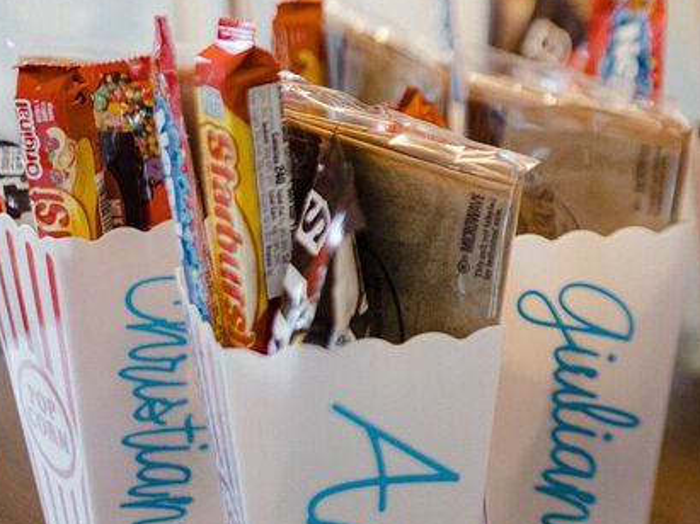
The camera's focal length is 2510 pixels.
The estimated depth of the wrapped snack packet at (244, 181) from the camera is 101 centimeters.
